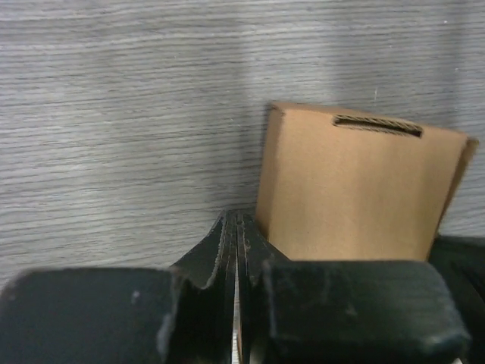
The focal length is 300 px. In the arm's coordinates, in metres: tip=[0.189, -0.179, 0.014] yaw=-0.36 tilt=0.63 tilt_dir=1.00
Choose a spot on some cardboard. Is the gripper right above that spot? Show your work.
Cardboard: pixel (358, 185)
Spot straight below the gripper: (235, 217)
Gap right in the image ≈ 0.047 m
Gap up in the image ≈ 0.023 m
Image right, in the arm's axes = (cos(yaw), sin(yaw)) = (cos(-0.36), sin(-0.36)) = (0.936, -0.352)
Image up, in the arm's axes = (-sin(yaw), cos(yaw)) = (0.352, 0.936)
Move = gap right * image right + gap up * image up = 0.047 * (0.936, -0.352) + 0.023 * (0.352, 0.936) = (0.052, 0.005) m
Target = tip + move = (0.189, -0.179) + (0.052, 0.005) = (0.241, -0.174) m
Length of the move = sqrt(0.052^2 + 0.005^2) = 0.052 m
Lined up (within 0.02 m)? 0.052 >= 0.02, so no
